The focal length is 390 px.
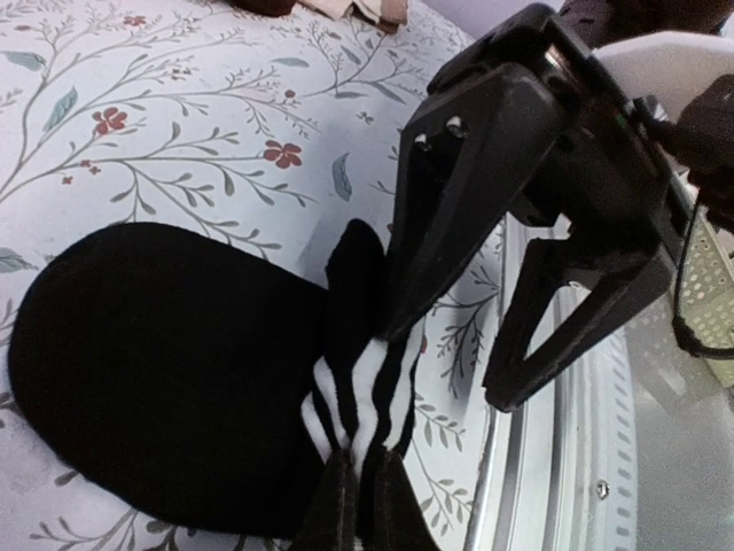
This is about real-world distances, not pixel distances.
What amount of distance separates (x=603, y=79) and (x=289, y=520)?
0.15 meters

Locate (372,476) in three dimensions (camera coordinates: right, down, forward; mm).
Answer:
(2, 48, 83)

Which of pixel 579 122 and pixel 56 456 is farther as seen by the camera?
pixel 579 122

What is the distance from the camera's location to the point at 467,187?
0.09 meters

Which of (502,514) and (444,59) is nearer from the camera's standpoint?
(502,514)

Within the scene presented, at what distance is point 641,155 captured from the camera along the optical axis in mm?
97

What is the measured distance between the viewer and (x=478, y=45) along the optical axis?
10.9 cm

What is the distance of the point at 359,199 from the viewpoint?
0.17 meters

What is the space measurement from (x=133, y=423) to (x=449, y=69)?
0.14 meters

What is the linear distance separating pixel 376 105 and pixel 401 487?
205 mm

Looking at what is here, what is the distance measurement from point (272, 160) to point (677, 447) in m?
0.34

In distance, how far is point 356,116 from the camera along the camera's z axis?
7.93 inches

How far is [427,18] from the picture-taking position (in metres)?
0.42

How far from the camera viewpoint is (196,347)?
0.10 meters

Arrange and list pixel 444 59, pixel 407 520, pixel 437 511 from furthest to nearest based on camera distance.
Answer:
pixel 444 59
pixel 437 511
pixel 407 520

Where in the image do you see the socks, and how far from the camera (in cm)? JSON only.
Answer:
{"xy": [173, 367], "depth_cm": 9.0}

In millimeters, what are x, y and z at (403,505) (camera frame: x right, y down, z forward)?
(8, 46, 67)

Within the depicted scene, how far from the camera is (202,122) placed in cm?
14.4
